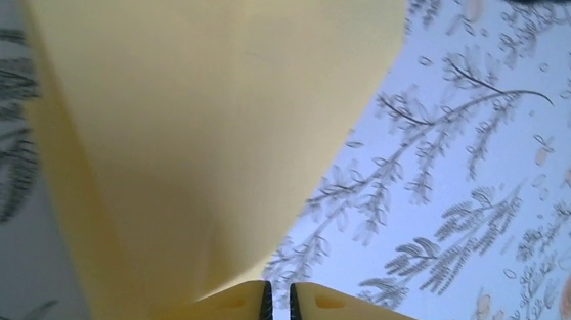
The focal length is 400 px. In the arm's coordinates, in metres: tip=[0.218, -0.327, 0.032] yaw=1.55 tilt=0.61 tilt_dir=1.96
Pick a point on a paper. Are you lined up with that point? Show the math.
Paper: pixel (216, 55)
Going straight down, the gripper lands at: (245, 269)
Offset right in the picture ≈ -0.006 m
Offset up in the picture ≈ 0.057 m
Picture right, in the arm's axes = (cos(yaw), sin(yaw)) = (cos(1.55), sin(1.55)) = (0.021, 1.000)
Picture up, in the arm's axes = (-sin(yaw), cos(yaw)) = (-1.000, 0.021)
Move = offset right * picture right + offset up * picture up = -0.006 * (0.021, 1.000) + 0.057 * (-1.000, 0.021) = (-0.057, -0.005) m
Target = tip + move = (0.218, -0.327) + (-0.057, -0.005) = (0.161, -0.332) m
Length of the move = sqrt((-0.057)^2 + (-0.005)^2) = 0.057 m
Lined up (within 0.02 m)? 0.057 >= 0.02, so no
